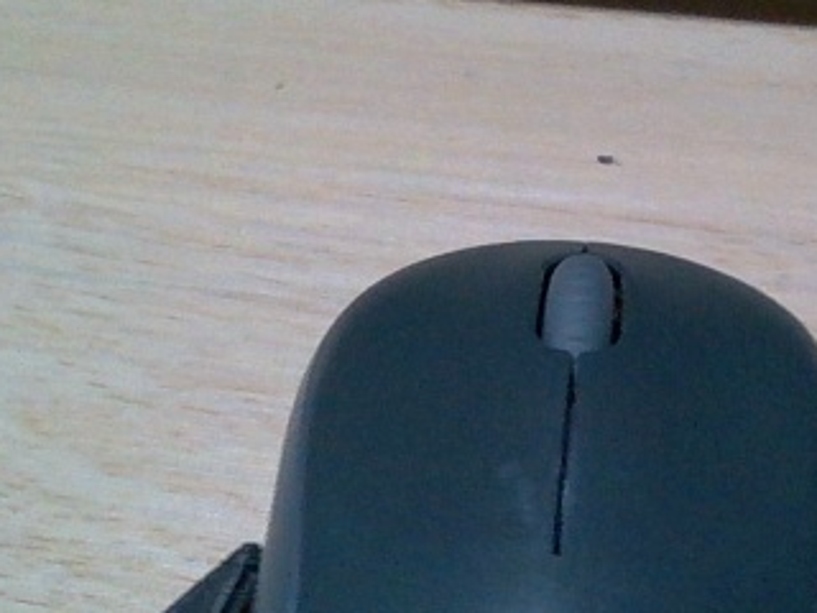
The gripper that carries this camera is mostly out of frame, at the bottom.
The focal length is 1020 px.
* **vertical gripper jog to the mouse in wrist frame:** up by 1.2cm
